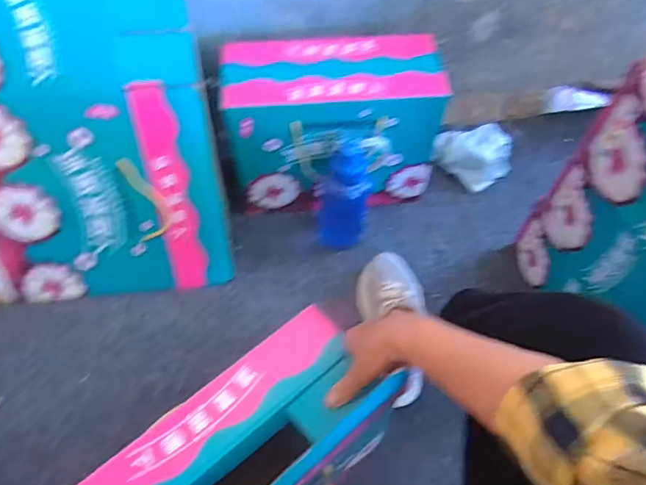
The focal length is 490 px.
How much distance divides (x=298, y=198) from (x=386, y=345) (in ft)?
1.732

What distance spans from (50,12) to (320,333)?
52.1 cm

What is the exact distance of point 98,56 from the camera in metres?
0.666

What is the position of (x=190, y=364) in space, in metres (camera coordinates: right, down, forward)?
(-0.212, 0.196, 0.786)

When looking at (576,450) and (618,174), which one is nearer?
(576,450)

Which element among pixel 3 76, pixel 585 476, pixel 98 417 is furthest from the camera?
pixel 98 417

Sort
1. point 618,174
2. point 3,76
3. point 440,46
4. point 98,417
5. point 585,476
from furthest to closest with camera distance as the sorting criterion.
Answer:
point 440,46, point 98,417, point 3,76, point 618,174, point 585,476

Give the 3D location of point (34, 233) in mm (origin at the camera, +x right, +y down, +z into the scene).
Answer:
(-447, -13, 784)

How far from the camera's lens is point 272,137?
0.776m

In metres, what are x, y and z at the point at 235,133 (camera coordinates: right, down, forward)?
(-0.132, -0.165, 0.761)

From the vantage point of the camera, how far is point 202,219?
31.63 inches

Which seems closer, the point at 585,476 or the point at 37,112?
the point at 585,476

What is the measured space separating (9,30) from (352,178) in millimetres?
487

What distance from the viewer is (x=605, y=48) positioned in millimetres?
1016

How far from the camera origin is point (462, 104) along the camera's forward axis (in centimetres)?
104.9

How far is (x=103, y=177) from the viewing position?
750 millimetres

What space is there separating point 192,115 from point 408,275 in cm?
42.1

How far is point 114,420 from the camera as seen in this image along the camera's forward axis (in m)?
0.739

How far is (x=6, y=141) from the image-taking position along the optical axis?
0.717m

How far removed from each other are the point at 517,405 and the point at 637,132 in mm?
401

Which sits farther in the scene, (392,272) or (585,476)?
(392,272)

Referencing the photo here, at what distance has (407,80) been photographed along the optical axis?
74.8 cm

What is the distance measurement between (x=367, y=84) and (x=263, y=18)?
0.238m
